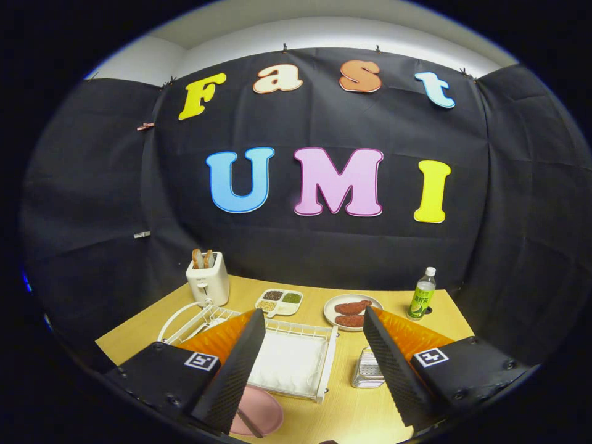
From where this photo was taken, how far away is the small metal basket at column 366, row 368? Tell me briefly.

Roughly 0.301 m.

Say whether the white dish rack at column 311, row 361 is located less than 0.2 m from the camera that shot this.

no

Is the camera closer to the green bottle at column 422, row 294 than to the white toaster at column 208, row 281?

yes

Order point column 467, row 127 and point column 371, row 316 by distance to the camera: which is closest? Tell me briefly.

That's point column 371, row 316.

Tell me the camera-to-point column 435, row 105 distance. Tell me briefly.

Close to 0.587 m.

